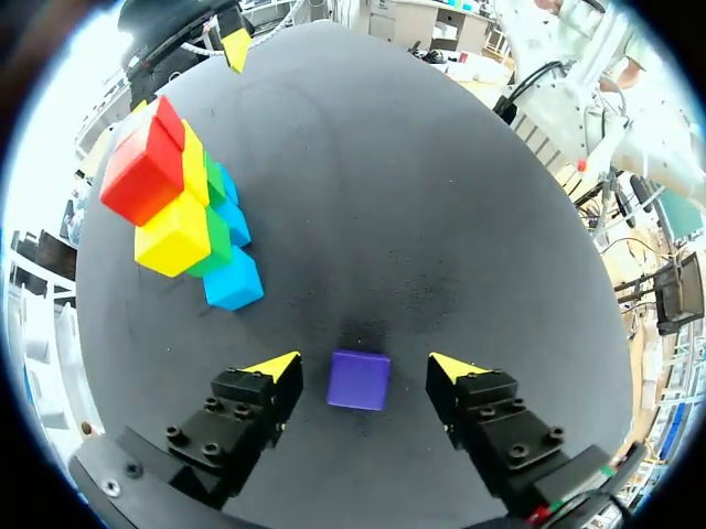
Can you tell how far the spot at column 386, row 177 is from the camera? No need to be exact.
=> Roughly 18 cm.
What's the as-the-crow-flies distance from the spot at column 386, row 177 to the purple cube at column 359, row 380? No need to be exact.
=> Roughly 15 cm.
am i right that the purple cube at column 359, row 380 is further from camera than the spot at column 532, row 225
Yes or no?
=> No.
Need depth of the spot at column 365, row 432 from the camera. No need to be exact.
=> Roughly 13 cm.
